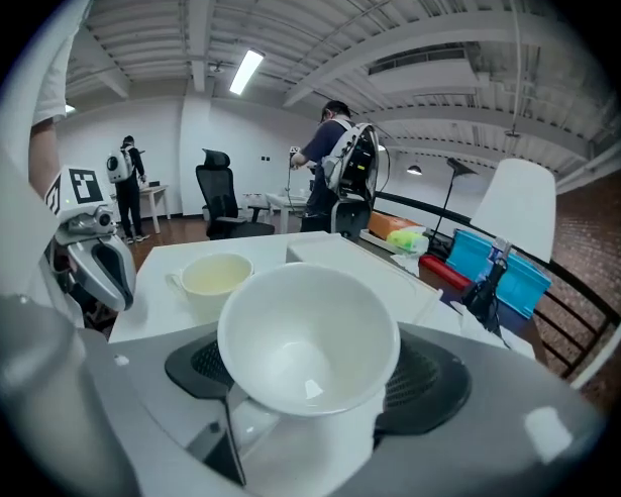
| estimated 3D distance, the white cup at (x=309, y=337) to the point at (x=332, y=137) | 97.8 cm. |
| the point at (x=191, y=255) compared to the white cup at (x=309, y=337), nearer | The white cup at (x=309, y=337). |
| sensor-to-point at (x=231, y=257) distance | 19.4 cm. |
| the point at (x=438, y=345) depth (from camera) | 4.3 cm. |
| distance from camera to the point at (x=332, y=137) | 76.6 cm. |
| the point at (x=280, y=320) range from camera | 9.4 cm. |
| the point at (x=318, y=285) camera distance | 9.4 cm. |
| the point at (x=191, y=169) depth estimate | 256.7 cm. |
